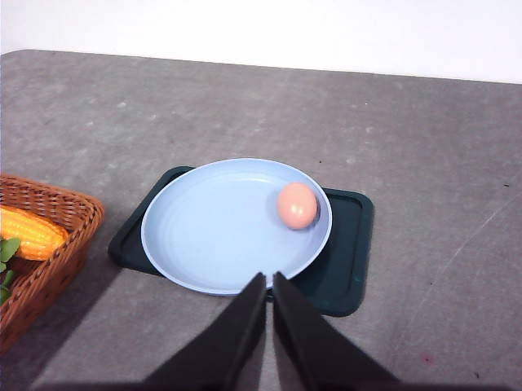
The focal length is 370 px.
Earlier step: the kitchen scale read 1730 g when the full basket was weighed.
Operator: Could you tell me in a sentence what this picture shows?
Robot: A pale blue plate holding a pinkish, egg-shaped object rests on a black tray on a brownish-grey table, with part of a brown basket containing a yellow corn cob at the left and dark gripper fingers at the bottom.
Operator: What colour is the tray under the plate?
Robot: Black
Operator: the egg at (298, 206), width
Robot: Looks like 4.2 cm.
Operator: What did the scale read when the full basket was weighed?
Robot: 1730 g
